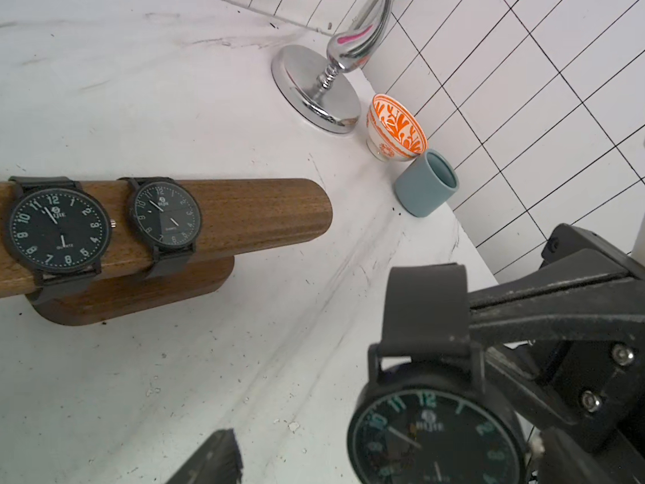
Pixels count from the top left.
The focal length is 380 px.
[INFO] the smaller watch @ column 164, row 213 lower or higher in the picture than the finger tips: higher
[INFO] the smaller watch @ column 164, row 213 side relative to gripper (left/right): left
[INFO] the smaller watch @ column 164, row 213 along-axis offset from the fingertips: 14.1 cm
